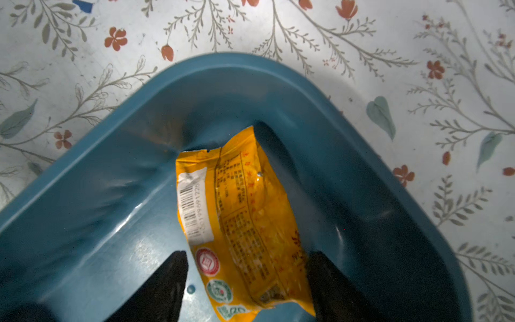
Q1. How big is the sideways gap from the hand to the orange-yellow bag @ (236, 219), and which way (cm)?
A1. left: 0.7

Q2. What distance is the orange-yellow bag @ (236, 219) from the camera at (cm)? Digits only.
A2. 9.1

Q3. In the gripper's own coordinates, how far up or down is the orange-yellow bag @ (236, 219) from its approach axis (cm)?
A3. up: 2.1

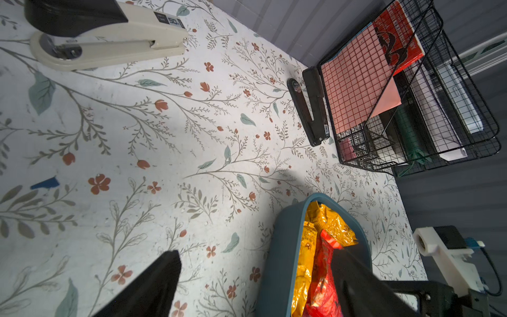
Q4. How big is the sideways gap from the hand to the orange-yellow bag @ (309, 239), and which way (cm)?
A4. right: 6.8

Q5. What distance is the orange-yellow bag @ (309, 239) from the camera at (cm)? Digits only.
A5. 21.6

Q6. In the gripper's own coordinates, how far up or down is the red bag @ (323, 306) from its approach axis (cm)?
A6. down: 13.7

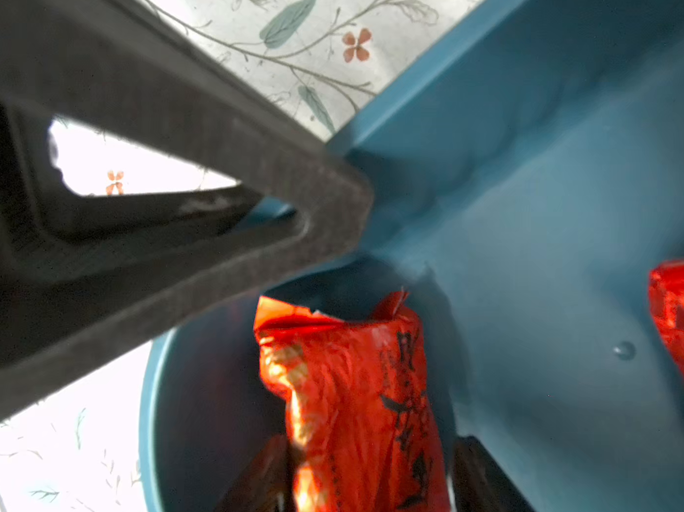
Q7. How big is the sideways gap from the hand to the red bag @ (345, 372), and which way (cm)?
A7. left: 0.9

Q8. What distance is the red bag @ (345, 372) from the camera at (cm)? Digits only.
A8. 8.7

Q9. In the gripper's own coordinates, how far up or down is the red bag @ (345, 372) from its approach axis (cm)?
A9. up: 2.5

